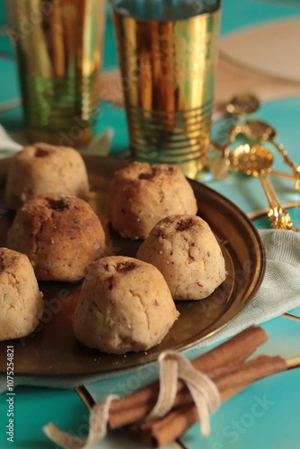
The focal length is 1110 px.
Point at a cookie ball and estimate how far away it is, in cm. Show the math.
Position in the image: (123, 306)
Opposite edges: (74, 328), (167, 287)
Size in pixels = sqrt((167 - 74)^2 + (328 - 287)^2) = 102 px
Actual size ≈ 4.7 cm
Depth = focal length * actual size / size in pixels = 1110 * 4.7 / 102 = 51.1 cm
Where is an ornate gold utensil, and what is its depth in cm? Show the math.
Position in the image: (260, 169)
Opposite edges: (244, 145), (286, 228)
Size in pixels = sqrt((286 - 244)^2 + (228 - 145)^2) = 93 px
Actual size ≈ 5.8 cm
Depth = focal length * actual size / size in pixels = 1110 * 5.8 / 93 = 69.2 cm
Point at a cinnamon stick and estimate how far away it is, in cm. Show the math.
Position in the image: (202, 364)
Opposite edges: (109, 421), (265, 331)
Size in pixels = sqrt((265 - 109)^2 + (421 - 331)^2) = 180 px
Actual size ≈ 8.2 cm
Depth = focal length * actual size / size in pixels = 1110 * 8.2 / 180 = 50.6 cm
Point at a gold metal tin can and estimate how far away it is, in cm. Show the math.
Position in the image: (169, 87)
Opposite edges: (163, 22), (187, 175)
Size in pixels = sqrt((187 - 163)^2 + (175 - 22)^2) = 155 px
Actual size ≈ 9.1 cm
Depth = focal length * actual size / size in pixels = 1110 * 9.1 / 155 = 65.2 cm
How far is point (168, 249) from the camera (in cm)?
54.8
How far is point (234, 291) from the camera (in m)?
0.56
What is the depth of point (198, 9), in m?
0.66
